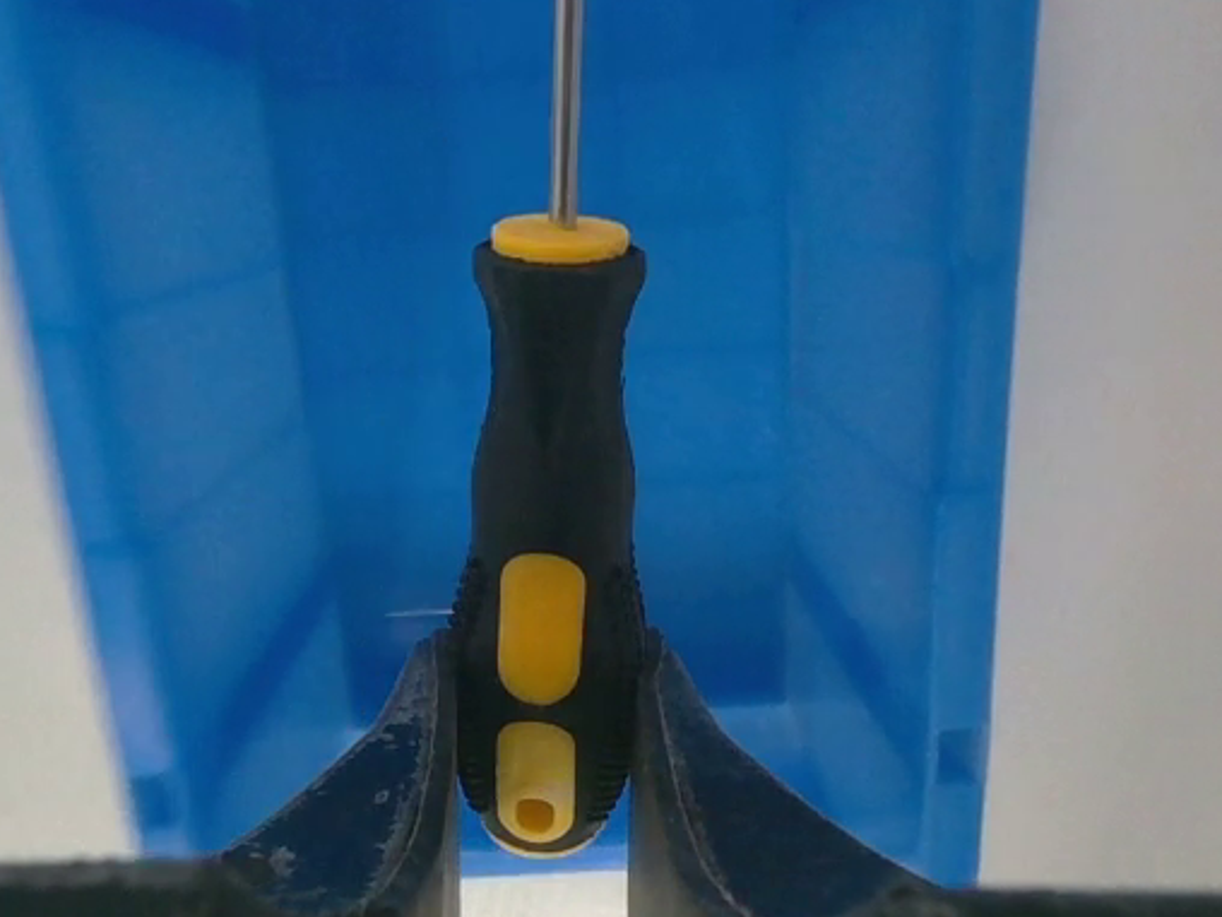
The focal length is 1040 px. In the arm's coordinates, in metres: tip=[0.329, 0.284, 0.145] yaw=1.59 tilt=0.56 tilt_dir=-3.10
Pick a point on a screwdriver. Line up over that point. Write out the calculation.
Screwdriver: at (547, 612)
Spot straight below the gripper: (555, 659)
Offset right in the image ≈ -0.001 m
Offset up in the image ≈ 0.016 m
Image right, in the arm's axes = (cos(yaw), sin(yaw)) = (cos(1.59), sin(1.59)) = (-0.019, 1.000)
Image up, in the arm's axes = (-sin(yaw), cos(yaw)) = (-1.000, -0.019)
Move = offset right · image right + offset up · image up = -0.001 · (-0.019, 1.000) + 0.016 · (-1.000, -0.019) = (-0.016, -0.001) m
Goal = tip + move = (0.329, 0.284) + (-0.016, -0.001) = (0.313, 0.283) m
Length of the move = √((-0.016)² + (-0.001)²) = 0.016 m
Already lined up (within 0.02 m)? 0.016 < 0.02, so yes
